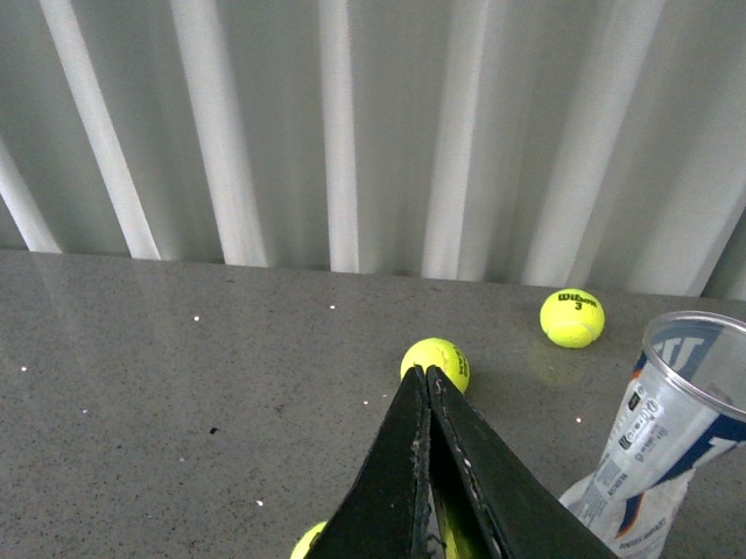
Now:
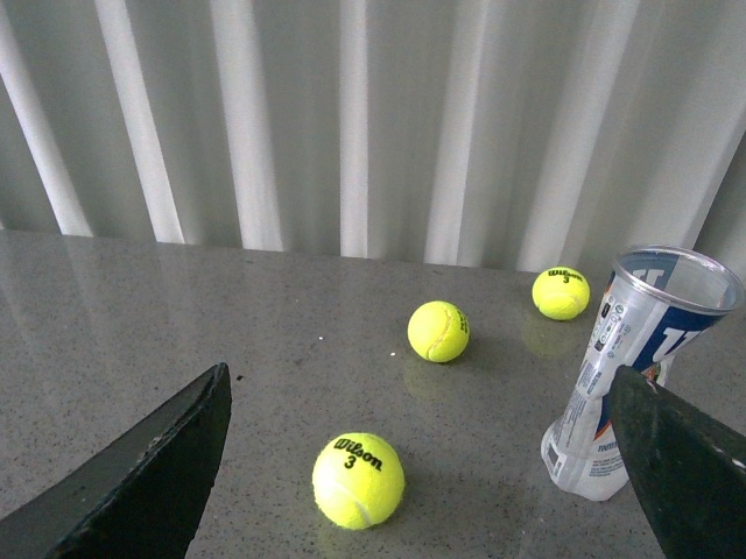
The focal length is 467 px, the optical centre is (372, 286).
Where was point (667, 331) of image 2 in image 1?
[713, 440]
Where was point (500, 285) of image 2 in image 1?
[504, 303]
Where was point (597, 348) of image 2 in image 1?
[622, 445]
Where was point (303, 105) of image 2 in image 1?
[282, 108]
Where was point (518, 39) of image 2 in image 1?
[525, 31]
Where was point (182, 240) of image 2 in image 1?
[158, 256]
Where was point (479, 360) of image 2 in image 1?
[481, 401]
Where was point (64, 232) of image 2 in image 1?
[31, 248]
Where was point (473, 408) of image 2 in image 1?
hidden
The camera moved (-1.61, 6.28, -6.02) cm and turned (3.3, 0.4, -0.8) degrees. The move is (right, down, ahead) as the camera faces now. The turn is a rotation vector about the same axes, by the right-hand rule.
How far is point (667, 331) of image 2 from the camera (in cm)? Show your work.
Same point in image 1: (713, 440)
Lens distortion: small
Without the rotation = (713, 440) rotated by (-3.3, -0.4, 0.8) degrees = (713, 474)
Shift in y = 474 - 331 = 143 px
Pixels from centre = 474 - 286 = 188 px
Depth = (focal length * move down - pixels from centre * move ahead) / shift = (467 * 6.28 - 188 * (-6.02)) / 143 = (2932.76 - (-1131.76)) / 143 = 4064.52 / 143 = 28.4 cm
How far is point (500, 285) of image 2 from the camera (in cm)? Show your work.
Same point in image 1: (504, 303)
Lens distortion: small
Without the rotation = (504, 303) rotated by (-3.3, -0.4, 0.8) degrees = (501, 332)
Shift in y = 332 - 285 = 47 px
Pixels from centre = 332 - 286 = 46 px
Depth = (focal length * move down - pixels from centre * move ahead) / shift = (467 * 6.28 - 46 * (-6.02)) / 47 = (2932.76 - (-276.92)) / 47 = 3209.68 / 47 = 68.3 cm
